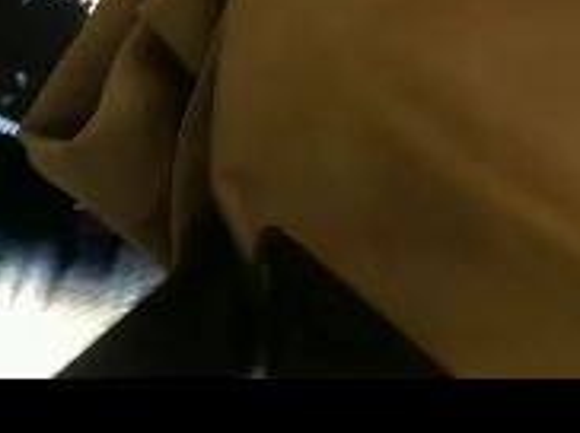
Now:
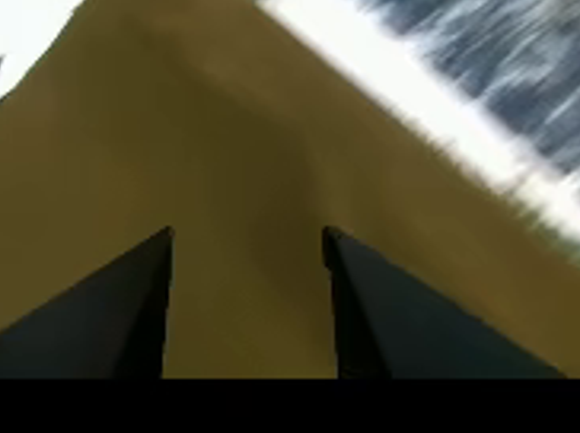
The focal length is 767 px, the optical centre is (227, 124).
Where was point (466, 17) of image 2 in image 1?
out of view
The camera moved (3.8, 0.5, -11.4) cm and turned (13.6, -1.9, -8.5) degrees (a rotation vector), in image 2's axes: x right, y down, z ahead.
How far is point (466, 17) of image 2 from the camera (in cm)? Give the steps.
In image 1: out of view, so can't triangulate
Estimated depth ≈ 40.5 cm
